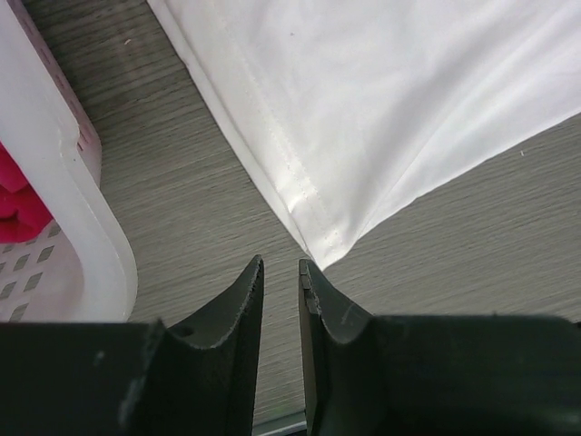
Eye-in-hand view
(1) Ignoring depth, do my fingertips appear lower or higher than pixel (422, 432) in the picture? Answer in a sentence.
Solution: In the picture, the fingertips appear higher than pixel (422, 432).
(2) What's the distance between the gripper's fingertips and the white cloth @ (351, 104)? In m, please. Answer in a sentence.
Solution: The straight-line distance between the gripper tips and the white cloth is 0.093 metres.
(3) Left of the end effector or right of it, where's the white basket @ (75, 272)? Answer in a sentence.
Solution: Relative to my fingers, the white basket is on my left.
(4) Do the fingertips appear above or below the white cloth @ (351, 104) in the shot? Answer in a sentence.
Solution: In the shot, the fingertips are below the white cloth @ (351, 104).
